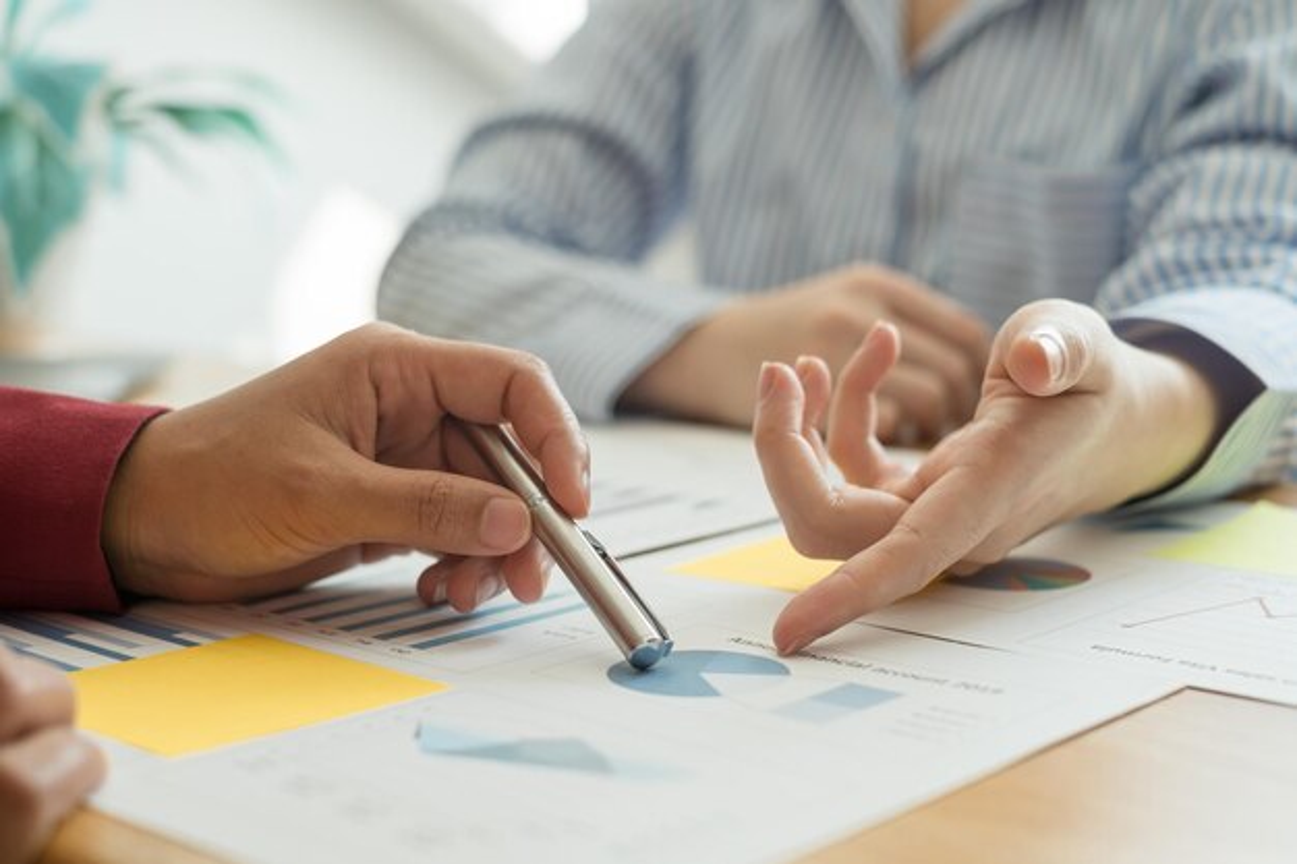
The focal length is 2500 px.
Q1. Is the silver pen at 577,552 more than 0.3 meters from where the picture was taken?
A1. yes

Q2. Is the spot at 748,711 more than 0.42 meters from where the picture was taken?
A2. yes

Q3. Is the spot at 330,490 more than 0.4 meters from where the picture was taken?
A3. yes

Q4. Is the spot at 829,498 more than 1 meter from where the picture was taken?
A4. no

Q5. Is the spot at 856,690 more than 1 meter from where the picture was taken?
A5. no

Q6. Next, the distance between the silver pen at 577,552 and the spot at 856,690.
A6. 9.4 centimeters

